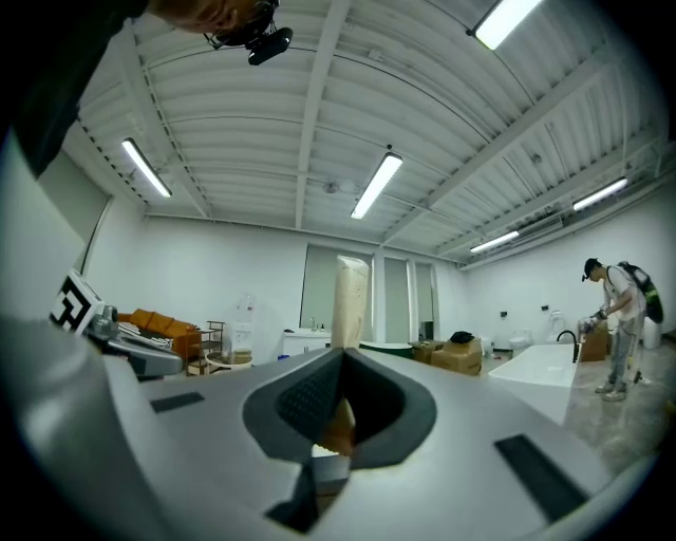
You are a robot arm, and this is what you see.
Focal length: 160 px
**Range to the spot at (220, 194)?
a. 1.4 meters
b. 3.6 meters
c. 2.2 meters**
c.

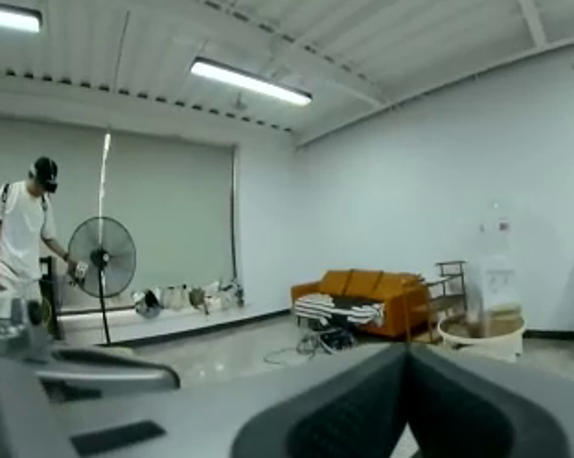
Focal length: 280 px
**Range to the spot at (339, 282)?
a. 1.9 meters
b. 12.6 meters
c. 6.7 meters
d. 3.6 meters**
d.

